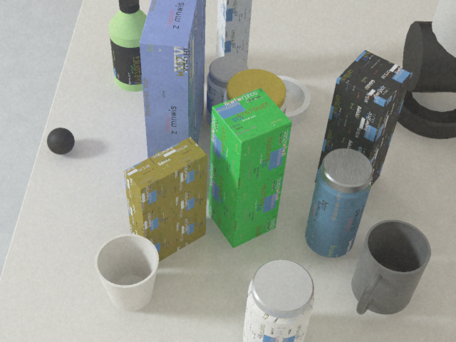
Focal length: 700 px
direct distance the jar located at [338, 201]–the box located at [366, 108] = 12.3 cm
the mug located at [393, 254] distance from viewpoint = 90.4 cm
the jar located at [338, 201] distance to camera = 83.3 cm
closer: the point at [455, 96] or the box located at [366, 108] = the box located at [366, 108]
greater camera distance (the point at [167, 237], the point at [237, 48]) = the point at [237, 48]
